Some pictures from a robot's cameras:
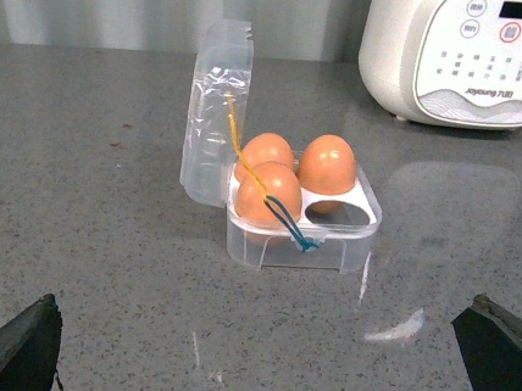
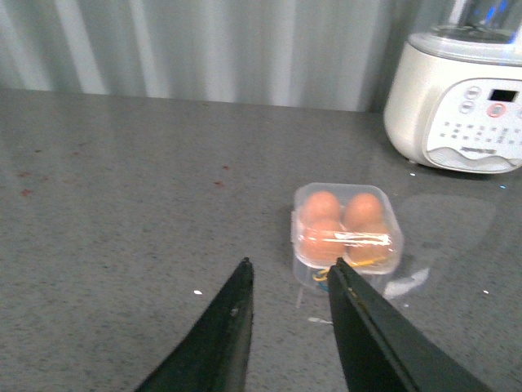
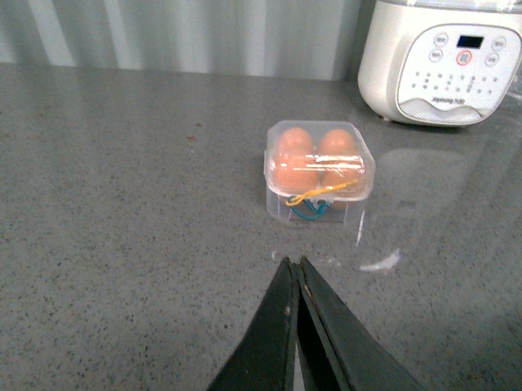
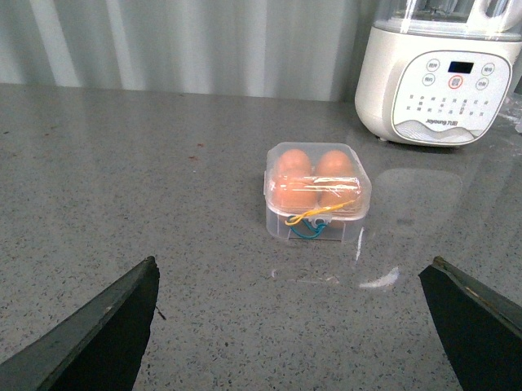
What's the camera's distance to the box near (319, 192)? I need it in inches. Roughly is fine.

around 12 inches

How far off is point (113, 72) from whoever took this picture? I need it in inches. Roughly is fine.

around 29 inches

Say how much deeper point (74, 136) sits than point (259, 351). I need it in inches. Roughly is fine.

around 11 inches

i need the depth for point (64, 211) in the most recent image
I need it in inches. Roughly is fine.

around 14 inches

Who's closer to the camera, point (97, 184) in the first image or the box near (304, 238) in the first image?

the box near (304, 238) in the first image

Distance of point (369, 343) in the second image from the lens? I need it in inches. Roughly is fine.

around 3 inches

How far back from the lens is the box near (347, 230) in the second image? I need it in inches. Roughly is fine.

around 12 inches

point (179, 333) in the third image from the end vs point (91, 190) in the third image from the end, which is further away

point (91, 190) in the third image from the end

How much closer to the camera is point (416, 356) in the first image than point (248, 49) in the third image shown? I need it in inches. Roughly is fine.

17 inches

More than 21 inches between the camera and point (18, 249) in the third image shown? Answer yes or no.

no

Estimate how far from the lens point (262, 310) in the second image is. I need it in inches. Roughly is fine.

around 12 inches

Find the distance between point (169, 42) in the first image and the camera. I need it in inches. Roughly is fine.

around 29 inches

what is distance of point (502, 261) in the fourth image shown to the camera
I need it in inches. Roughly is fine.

around 12 inches

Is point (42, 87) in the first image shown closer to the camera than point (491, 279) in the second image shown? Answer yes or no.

no

